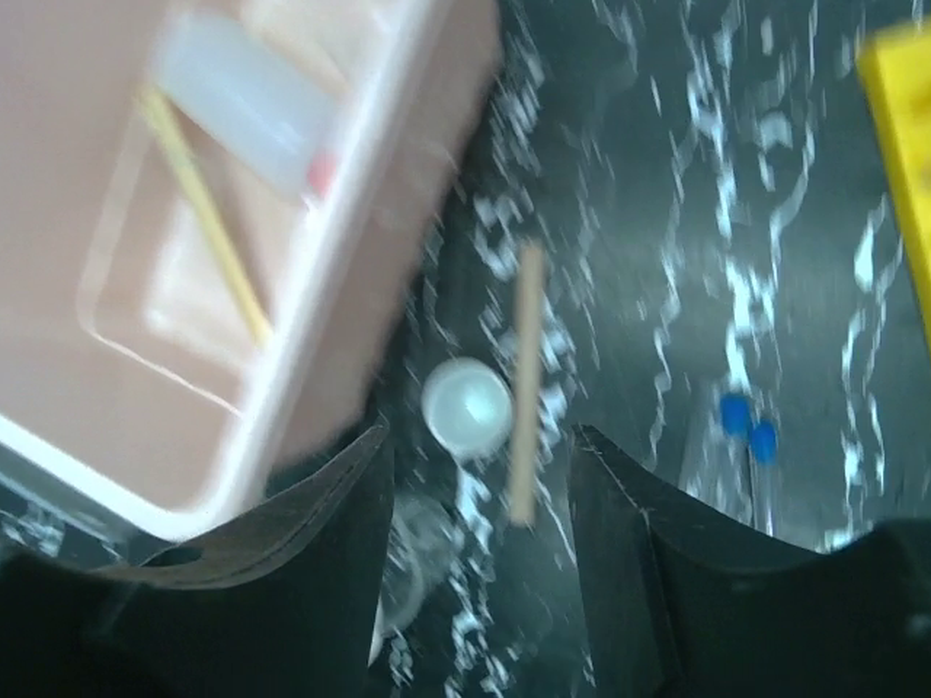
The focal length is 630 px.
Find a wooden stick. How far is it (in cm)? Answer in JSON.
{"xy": [527, 304], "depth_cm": 33.4}
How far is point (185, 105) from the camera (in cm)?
33.1
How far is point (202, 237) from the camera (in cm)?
38.0
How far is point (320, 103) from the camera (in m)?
0.318
